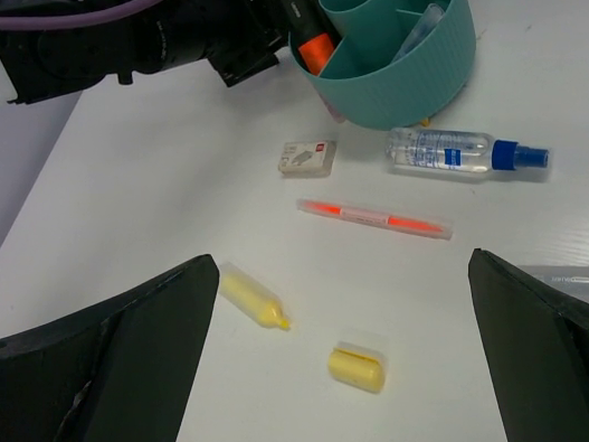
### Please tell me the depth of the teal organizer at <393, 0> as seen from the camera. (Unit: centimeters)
32.8 cm.

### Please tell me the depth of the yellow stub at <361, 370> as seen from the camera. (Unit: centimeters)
31.6 cm.

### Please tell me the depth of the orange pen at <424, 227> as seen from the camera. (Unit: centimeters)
35.6 cm.

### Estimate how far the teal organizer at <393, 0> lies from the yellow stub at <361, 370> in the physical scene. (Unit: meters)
0.273 m.

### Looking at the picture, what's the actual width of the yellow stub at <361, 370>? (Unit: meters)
0.024 m.

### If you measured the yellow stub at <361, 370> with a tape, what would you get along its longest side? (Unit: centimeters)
4.3 cm.

